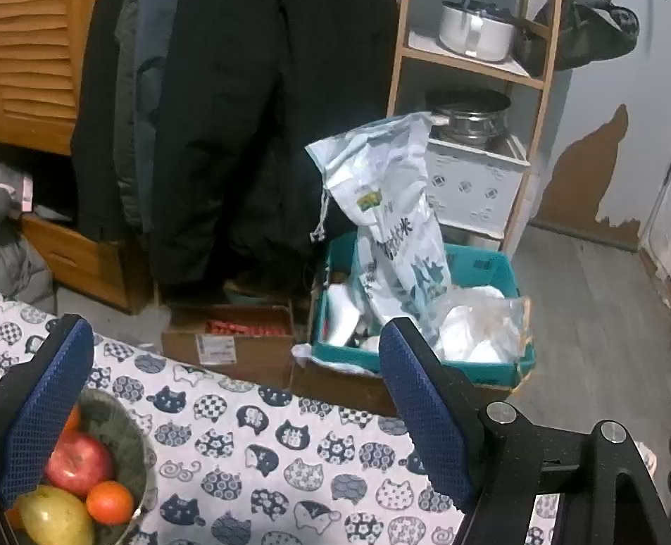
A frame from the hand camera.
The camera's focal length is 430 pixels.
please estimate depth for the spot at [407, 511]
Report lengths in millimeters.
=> 428 mm
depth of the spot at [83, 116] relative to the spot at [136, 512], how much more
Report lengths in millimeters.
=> 289 mm
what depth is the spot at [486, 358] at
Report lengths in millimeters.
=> 643 mm
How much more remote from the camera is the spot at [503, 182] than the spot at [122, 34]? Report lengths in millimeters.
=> 249 mm
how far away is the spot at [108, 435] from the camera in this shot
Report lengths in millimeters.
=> 425 mm
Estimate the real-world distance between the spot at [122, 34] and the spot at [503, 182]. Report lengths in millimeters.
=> 707 mm
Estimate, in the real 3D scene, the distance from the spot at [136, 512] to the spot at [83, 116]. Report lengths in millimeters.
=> 622 mm
